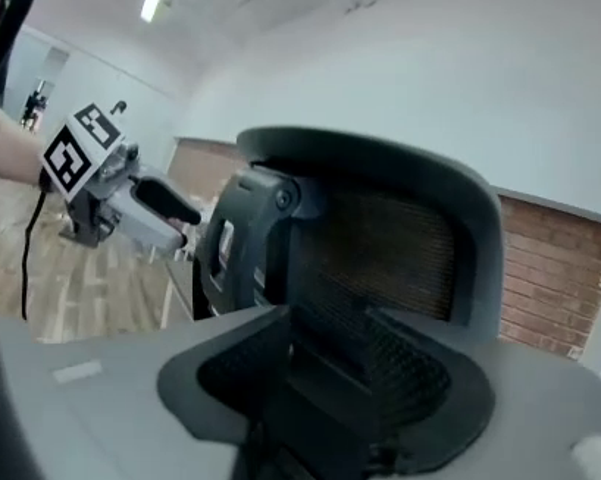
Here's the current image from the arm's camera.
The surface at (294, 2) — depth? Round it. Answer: 1.5 m
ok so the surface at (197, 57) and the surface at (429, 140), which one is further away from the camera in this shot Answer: The surface at (197, 57)
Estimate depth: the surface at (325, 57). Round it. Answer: 1.3 m
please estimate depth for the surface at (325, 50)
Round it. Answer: 1.3 m
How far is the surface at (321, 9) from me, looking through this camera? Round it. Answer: 1.4 m
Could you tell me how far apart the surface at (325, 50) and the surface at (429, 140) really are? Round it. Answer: 1.2 m
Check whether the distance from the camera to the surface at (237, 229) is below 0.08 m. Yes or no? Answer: No
